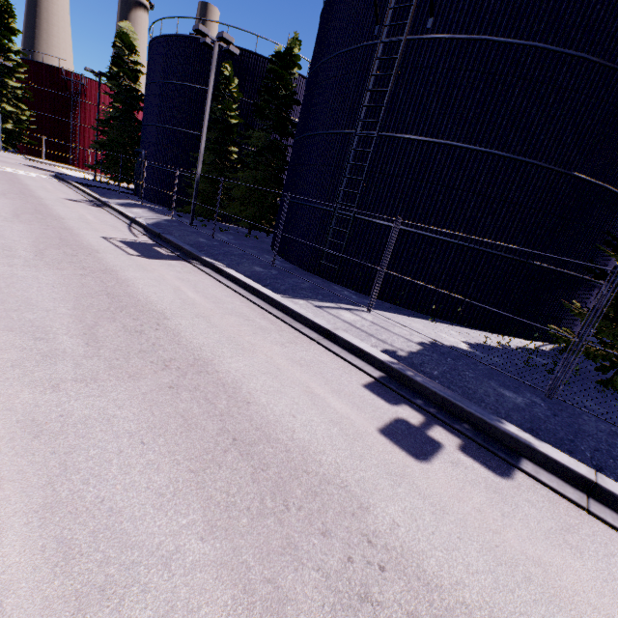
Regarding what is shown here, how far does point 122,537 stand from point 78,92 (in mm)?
60065

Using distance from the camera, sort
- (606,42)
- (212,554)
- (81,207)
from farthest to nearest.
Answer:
(81,207), (606,42), (212,554)

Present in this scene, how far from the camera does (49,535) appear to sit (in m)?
2.32

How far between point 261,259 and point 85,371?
35.8 ft

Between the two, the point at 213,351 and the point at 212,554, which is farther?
the point at 213,351

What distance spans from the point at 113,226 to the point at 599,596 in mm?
16890

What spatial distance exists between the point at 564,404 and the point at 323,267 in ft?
31.2

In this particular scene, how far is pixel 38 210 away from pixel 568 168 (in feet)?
65.8

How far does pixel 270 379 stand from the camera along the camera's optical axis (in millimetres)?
5133

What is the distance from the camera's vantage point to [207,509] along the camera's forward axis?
2814 mm

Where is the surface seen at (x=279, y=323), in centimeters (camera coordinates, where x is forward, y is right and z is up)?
(764, -73, -37)

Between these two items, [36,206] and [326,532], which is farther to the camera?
[36,206]

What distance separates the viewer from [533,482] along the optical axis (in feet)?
14.3

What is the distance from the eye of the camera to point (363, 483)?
3566 mm

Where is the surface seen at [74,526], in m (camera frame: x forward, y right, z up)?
(2.42, -1.83, -1.71)

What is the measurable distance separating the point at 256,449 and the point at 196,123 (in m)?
26.7

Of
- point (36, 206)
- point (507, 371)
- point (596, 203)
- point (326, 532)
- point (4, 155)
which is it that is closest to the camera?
point (326, 532)

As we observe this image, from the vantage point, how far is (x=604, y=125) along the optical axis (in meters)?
10.1

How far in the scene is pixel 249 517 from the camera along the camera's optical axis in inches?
112

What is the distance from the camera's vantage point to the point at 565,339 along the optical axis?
1080 centimetres

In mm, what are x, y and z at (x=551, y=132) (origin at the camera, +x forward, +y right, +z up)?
(10133, 7964, 5779)

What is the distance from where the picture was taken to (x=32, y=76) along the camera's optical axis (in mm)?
42125

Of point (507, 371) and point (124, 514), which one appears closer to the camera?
point (124, 514)
